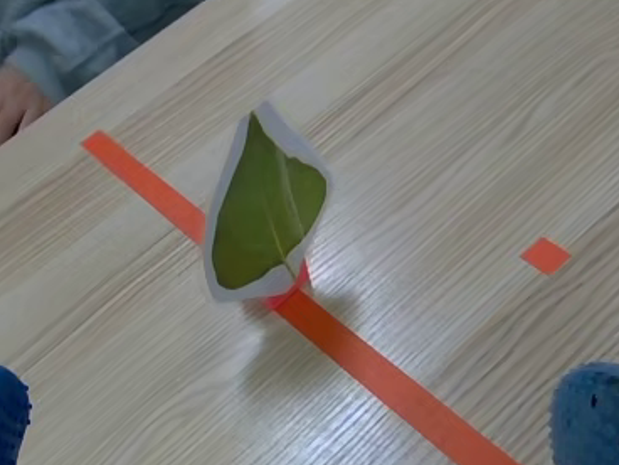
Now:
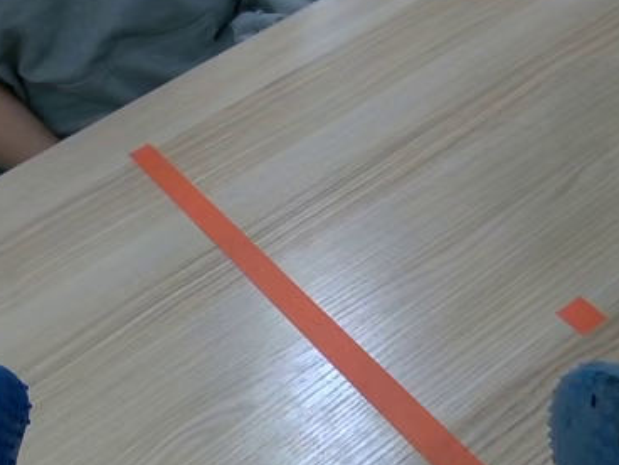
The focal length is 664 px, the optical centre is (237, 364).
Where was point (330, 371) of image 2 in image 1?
[299, 339]
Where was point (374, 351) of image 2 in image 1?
[341, 314]
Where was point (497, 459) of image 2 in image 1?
[472, 409]
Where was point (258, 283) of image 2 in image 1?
hidden
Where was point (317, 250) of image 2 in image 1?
hidden
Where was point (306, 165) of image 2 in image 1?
hidden
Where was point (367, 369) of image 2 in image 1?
[336, 334]
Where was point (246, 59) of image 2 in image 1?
[189, 33]
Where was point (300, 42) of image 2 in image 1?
[241, 10]
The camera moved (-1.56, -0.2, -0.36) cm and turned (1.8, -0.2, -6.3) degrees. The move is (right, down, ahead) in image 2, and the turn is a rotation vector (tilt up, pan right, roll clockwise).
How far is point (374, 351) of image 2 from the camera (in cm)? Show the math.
Match in image 1: (341, 314)
Lens distortion: small
Without the rotation = (341, 314) rotated by (-1.8, 0.2, 6.3) degrees = (347, 347)
Parallax in x = 347 − 374 = -27 px
Pixels from centre = 347 − 237 = 110 px
Depth = (focal length × move right − pixels from centre × move ahead) / parallax = (664 × (-1.56) − 110 × (-0.36)) / (-27) = (-1035.84 − (-39.6)) / (-27) = -996.24 / (-27) = 36.9 cm
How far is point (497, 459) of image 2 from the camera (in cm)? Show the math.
Match in image 1: (472, 409)
Lens distortion: small
Without the rotation = (472, 409) rotated by (-1.8, 0.2, 6.3) degrees = (468, 456)
Parallax in x = 468 − 497 = -29 px
Pixels from centre = 468 − 237 = 231 px
Depth = (focal length × move right − pixels from centre × move ahead) / parallax = (664 × (-1.56) − 231 × (-0.36)) / (-29) = (-1035.84 − (-83.16)) / (-29) = -952.68 / (-29) = 32.9 cm
